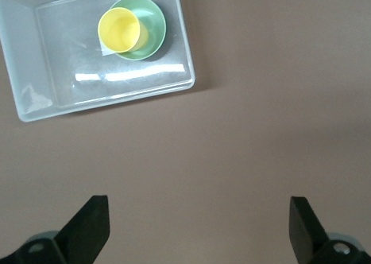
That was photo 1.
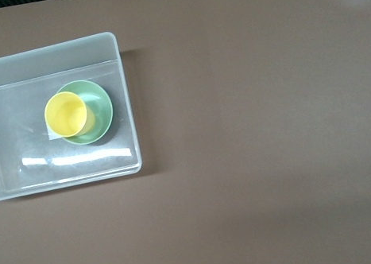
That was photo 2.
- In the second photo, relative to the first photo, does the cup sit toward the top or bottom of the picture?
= bottom
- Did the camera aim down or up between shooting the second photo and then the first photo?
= down
